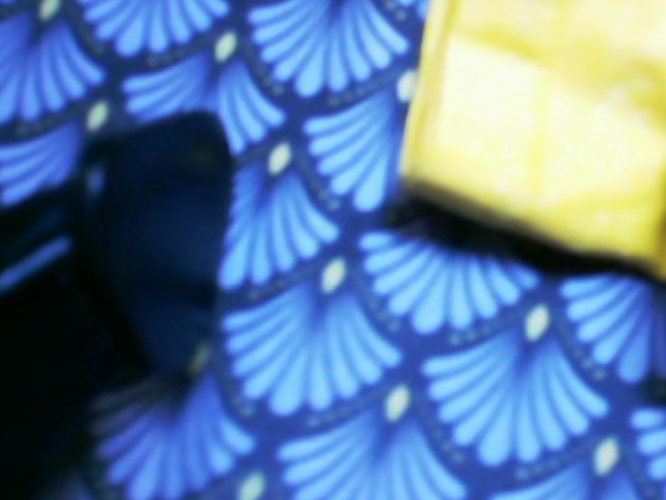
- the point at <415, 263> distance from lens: 0.113 m.
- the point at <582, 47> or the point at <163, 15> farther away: The point at <163, 15>.
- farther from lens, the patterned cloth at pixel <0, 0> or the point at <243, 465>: The patterned cloth at pixel <0, 0>.
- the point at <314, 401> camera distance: 0.115 m.
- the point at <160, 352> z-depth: 0.086 m.
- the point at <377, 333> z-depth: 0.113 m.
